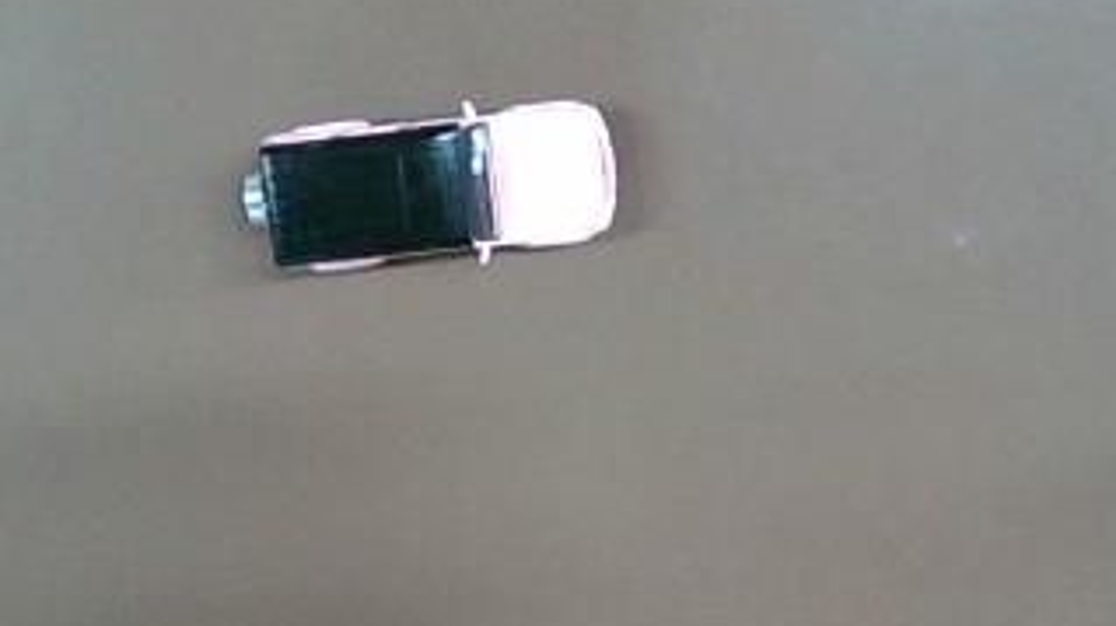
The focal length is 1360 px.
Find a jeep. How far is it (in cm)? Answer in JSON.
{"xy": [432, 187], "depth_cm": 48.0}
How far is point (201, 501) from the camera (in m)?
0.543
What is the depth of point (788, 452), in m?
0.530
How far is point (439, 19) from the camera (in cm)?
50.4
